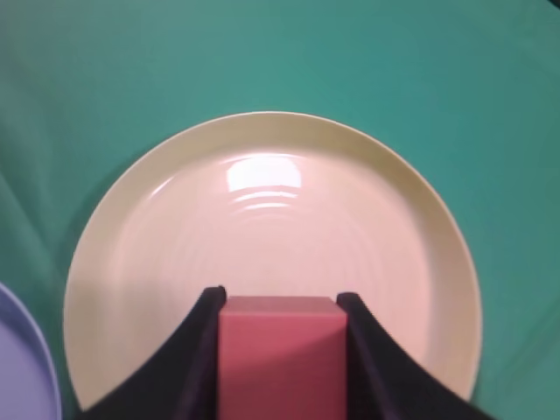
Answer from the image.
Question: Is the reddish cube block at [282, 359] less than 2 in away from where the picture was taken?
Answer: No

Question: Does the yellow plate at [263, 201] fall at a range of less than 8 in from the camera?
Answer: No

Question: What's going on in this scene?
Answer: Two dark gripper fingers are holding a pinkish-red block above a pale, cream-coloured plate. The plate rests on a green surface and has a bright reflection of light on it. Part of a round bluish-purple object peeks in at the lower left.

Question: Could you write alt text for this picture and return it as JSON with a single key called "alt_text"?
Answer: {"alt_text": "A robot gripper holds a pinkish-red block over a pale cream plate on a green surface, with the edge of a bluish-purple round object at the left."}

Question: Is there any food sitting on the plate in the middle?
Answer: No, there's no food visible on it.

